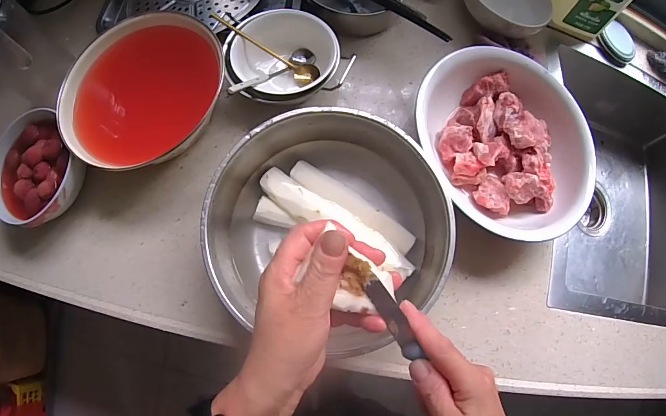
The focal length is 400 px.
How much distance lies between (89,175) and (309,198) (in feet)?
0.93

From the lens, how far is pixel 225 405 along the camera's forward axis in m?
0.23

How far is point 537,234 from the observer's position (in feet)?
1.24

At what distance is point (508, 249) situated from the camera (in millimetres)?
428

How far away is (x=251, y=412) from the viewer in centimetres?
22.8

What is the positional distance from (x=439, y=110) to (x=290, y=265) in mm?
273

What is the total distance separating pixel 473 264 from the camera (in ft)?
1.39

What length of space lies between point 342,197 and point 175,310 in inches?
8.69

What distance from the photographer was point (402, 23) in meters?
0.49

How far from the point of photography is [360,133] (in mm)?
389

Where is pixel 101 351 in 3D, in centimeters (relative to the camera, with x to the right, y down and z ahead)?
(-76.0, 47.2, 108.8)

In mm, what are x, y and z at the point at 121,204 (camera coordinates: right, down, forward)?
(-253, -8, 428)

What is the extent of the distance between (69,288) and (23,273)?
87 mm

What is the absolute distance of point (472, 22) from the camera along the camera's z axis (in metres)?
0.49

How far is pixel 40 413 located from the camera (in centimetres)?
96.9

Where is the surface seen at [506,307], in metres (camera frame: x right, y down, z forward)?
(0.204, 0.107, 0.416)
